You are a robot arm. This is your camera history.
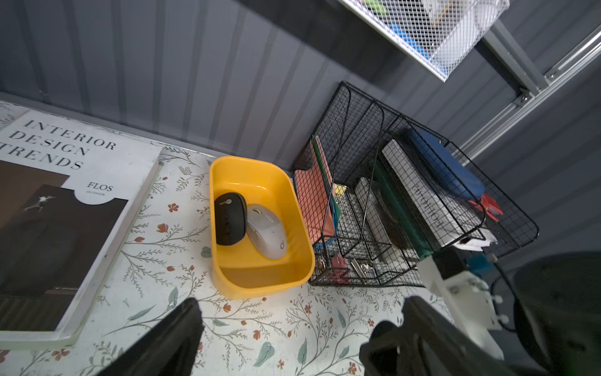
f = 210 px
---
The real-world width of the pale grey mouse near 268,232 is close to 0.06 m.
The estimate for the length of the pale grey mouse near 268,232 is 0.11 m.
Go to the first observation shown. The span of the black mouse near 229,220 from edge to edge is 0.05 m.
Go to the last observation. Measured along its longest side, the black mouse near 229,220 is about 0.09 m.
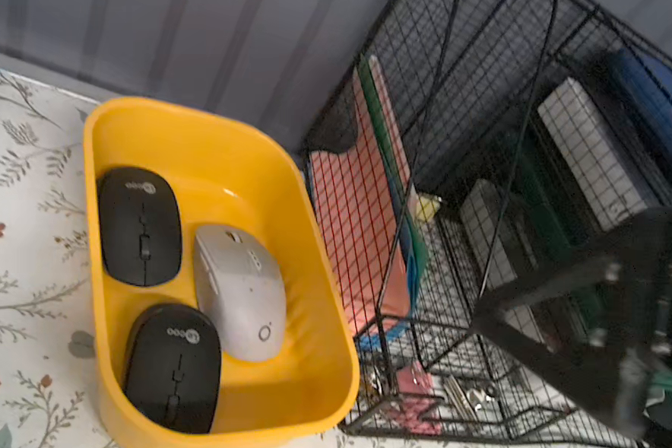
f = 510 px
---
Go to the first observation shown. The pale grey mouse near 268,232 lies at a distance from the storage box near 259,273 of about 0.06 m.
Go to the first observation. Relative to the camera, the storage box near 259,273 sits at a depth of 0.36 m.
